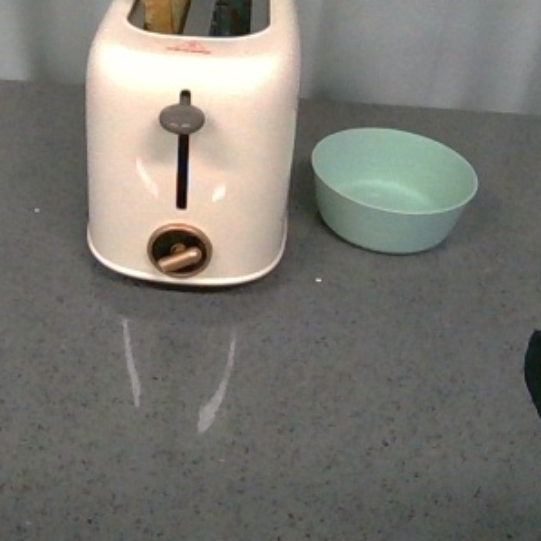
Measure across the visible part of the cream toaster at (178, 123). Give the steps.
True span ≈ 12.0 cm
Edge pixels: (88, 123), (295, 123)
Apparent span = 295 - 88 = 207 px
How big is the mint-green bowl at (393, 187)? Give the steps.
True span ≈ 11.4 cm
Edge pixels: (316, 190), (476, 190)
Apparent span = 476 - 316 = 160 px
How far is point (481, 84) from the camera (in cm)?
72.5
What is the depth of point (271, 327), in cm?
45.1
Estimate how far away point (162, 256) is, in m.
0.443
